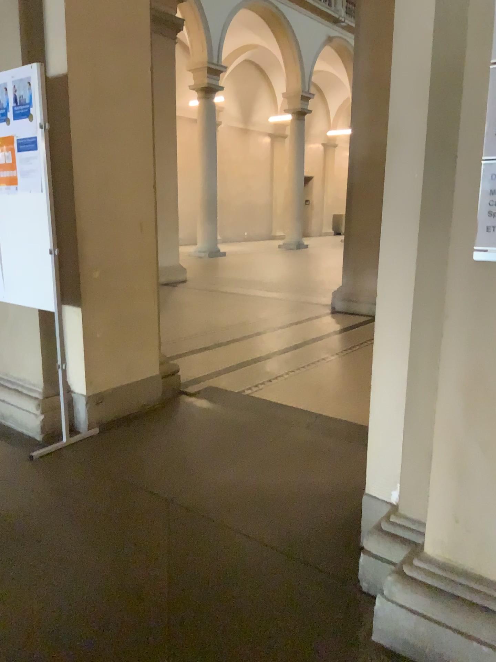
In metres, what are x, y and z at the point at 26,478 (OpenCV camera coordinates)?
(-1.06, 0.74, 2.63)

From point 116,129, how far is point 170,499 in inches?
78.8

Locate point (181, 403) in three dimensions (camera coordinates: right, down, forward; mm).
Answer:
(-443, 533, 3693)

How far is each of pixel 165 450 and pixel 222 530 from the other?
2.74 ft

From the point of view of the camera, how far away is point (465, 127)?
1367 mm

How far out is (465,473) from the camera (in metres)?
1.50

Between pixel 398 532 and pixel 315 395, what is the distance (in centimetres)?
199

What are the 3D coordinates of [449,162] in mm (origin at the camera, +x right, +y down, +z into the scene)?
(565, -448, 1538)

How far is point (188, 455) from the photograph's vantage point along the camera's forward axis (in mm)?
2916

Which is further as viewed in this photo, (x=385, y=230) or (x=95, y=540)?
(x=95, y=540)

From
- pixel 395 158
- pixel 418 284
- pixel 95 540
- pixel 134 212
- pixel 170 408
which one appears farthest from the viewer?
pixel 170 408

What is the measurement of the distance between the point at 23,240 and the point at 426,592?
2.54 metres

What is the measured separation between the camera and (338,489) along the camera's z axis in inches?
101

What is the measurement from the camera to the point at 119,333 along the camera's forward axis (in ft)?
10.8

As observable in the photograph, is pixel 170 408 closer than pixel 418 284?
No

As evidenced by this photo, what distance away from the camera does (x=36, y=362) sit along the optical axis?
3.20 metres

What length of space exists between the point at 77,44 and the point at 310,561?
105 inches

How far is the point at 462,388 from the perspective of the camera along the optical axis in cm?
146

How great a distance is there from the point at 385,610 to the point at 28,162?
2654 millimetres

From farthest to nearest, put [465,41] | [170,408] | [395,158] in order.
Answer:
[170,408]
[395,158]
[465,41]

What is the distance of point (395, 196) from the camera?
191 centimetres

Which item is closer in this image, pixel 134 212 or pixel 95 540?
pixel 95 540

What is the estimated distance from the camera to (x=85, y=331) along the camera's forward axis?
3076mm
